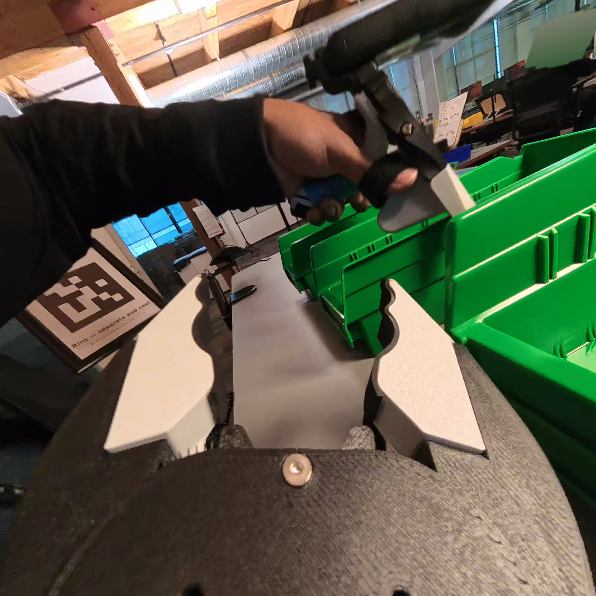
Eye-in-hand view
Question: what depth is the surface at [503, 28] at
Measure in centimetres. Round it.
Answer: It's about 490 centimetres away.

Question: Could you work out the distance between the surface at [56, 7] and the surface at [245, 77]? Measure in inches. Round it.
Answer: approx 101 inches

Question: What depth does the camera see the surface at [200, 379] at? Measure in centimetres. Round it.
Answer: Maybe 7 centimetres.

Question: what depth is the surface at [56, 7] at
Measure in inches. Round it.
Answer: I'd estimate 82 inches.

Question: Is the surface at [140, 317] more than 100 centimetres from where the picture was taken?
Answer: No

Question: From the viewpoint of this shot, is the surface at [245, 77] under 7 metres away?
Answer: Yes

